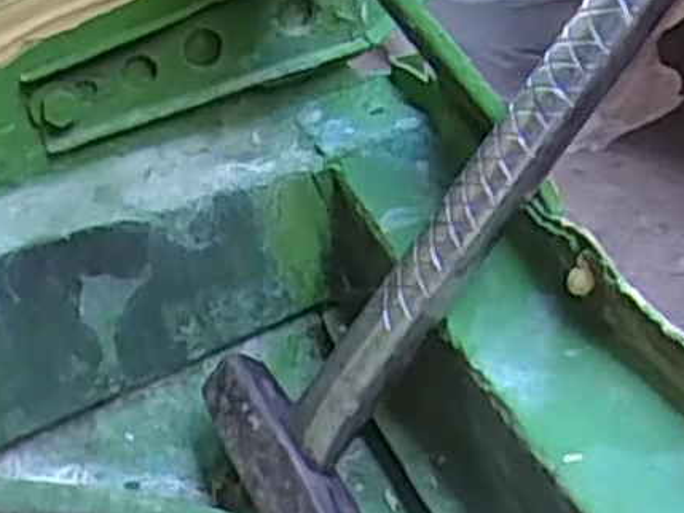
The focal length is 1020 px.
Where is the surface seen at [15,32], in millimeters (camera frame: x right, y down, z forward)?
(-113, -77, 336)

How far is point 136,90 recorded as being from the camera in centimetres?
36.6

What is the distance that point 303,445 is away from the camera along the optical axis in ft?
1.060

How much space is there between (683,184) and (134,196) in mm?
1315

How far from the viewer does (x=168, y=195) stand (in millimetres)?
353

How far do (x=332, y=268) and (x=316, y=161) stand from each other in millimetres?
47

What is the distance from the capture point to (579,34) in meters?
0.295

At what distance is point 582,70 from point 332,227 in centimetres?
12.0

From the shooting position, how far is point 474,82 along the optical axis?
12.34 inches

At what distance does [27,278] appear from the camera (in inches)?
13.33

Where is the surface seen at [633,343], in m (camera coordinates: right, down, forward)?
(0.079, 0.023, 0.289)

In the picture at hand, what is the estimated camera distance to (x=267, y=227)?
0.368m

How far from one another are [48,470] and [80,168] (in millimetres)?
111

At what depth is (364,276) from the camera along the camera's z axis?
1.291 ft

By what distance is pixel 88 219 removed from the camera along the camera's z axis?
1.127 ft

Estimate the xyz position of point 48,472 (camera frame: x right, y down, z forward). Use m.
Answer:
(-0.107, 0.078, 0.373)

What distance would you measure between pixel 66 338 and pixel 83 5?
11.7 centimetres

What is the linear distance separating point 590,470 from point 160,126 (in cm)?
19.5
